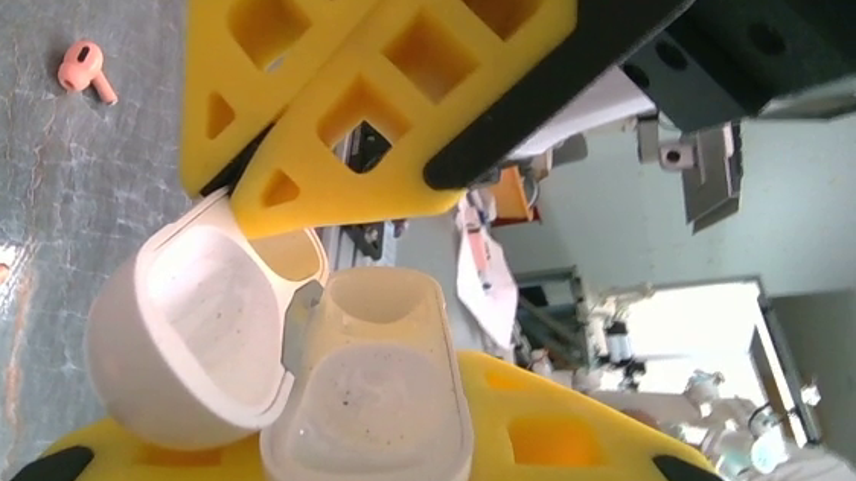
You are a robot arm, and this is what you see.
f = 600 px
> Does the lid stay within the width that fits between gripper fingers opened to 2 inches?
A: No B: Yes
B
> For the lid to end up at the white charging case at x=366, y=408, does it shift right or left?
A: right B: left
A
